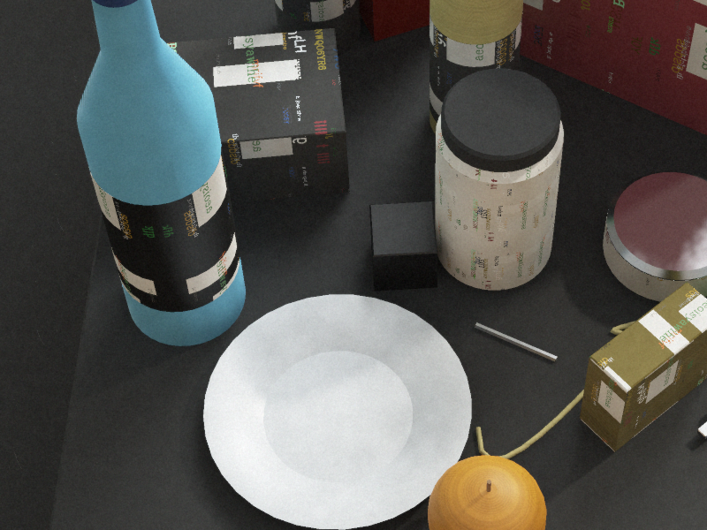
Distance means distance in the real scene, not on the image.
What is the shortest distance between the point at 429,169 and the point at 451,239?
101 millimetres

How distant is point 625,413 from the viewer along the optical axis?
93.7 centimetres

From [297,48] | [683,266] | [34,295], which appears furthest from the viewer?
[34,295]

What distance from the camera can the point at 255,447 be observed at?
975 mm

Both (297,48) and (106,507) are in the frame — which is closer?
(106,507)

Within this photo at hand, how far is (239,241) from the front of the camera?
1071mm

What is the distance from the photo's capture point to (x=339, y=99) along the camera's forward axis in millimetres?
1052

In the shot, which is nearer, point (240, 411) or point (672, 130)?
point (240, 411)

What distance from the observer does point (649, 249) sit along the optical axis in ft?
3.323

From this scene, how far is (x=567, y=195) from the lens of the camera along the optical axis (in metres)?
1.082

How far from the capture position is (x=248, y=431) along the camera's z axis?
0.981m

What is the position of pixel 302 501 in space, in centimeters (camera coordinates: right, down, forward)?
(-3.0, 13.8, 95.0)

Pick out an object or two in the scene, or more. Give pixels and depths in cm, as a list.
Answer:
- jar (497, 177): 94.2 cm

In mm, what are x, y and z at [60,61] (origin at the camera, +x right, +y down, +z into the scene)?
(-395, -274, 2191)

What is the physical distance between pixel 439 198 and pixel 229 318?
0.154 metres

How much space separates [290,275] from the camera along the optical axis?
1055 millimetres

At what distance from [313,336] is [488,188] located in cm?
15.4

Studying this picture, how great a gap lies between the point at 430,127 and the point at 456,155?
178 mm
